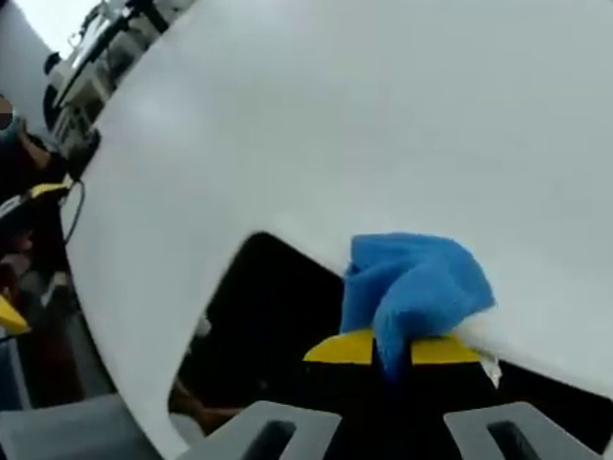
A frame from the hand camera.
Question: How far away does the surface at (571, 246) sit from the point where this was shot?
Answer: 10.3 cm

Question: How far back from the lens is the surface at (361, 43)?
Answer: 20.9 cm

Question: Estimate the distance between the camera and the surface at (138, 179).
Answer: 28.5 cm

